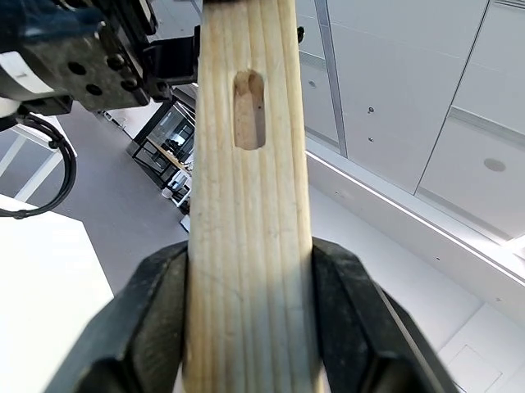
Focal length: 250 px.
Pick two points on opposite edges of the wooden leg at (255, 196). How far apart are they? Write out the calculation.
Real size ≈ 4.0 cm
Endpoints: (192, 196), (307, 196)
Size in the image = 307 − 192 = 115 px
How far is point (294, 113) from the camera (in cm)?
9.2
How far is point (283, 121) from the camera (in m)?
0.091
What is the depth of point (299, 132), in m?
0.091
